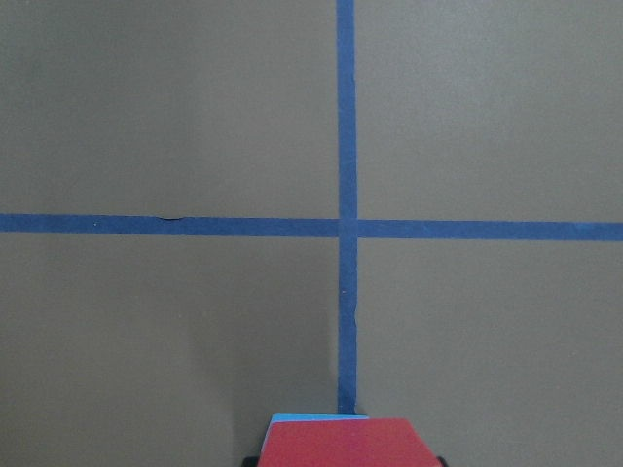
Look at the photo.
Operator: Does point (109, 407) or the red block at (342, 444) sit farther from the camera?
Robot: point (109, 407)
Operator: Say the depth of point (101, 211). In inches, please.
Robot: 9.6 in
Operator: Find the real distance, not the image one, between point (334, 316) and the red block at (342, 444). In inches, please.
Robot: 3.3 in
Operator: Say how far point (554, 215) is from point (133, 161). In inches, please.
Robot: 9.0 in
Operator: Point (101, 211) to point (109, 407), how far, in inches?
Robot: 4.1 in
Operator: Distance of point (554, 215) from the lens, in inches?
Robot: 9.5 in
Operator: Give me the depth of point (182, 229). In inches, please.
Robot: 9.6 in
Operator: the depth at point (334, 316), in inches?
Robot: 9.4 in
